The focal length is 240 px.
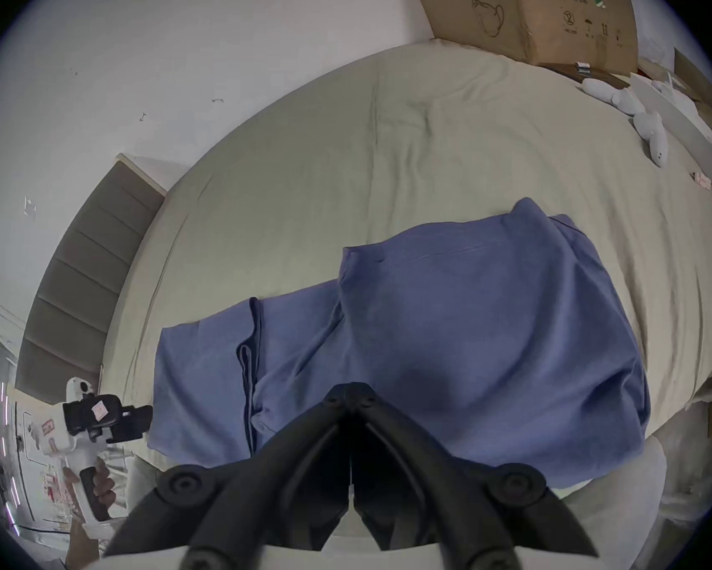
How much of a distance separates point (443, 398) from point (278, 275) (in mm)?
195

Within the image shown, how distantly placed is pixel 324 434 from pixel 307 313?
0.139 m

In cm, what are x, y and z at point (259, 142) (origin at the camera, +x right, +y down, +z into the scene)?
(-24.5, -36.7, 51.1)

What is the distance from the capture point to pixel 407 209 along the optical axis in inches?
8.45

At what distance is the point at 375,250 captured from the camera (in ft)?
0.634

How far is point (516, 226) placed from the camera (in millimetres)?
154

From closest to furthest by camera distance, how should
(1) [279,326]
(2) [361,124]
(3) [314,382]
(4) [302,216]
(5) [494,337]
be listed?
1. (5) [494,337]
2. (3) [314,382]
3. (1) [279,326]
4. (4) [302,216]
5. (2) [361,124]

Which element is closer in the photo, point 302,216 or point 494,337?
point 494,337

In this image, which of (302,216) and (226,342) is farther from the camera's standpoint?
(302,216)

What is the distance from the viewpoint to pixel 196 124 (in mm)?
757

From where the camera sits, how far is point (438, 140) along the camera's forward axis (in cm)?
24.3

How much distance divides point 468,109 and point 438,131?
76 mm

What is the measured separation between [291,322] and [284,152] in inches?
13.78

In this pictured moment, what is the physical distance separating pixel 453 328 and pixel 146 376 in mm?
480

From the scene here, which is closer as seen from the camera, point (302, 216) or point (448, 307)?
point (448, 307)

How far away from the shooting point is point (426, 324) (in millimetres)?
151

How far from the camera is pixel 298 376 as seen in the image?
172 mm

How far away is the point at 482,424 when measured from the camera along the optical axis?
108 millimetres

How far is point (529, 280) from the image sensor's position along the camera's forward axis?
0.440 feet

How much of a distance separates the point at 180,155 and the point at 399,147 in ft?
3.898

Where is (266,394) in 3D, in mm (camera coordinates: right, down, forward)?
(-74, 91, 176)

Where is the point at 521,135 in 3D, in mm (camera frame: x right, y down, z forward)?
(194, -173, 200)

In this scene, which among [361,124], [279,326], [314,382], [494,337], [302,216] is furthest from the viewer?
[361,124]
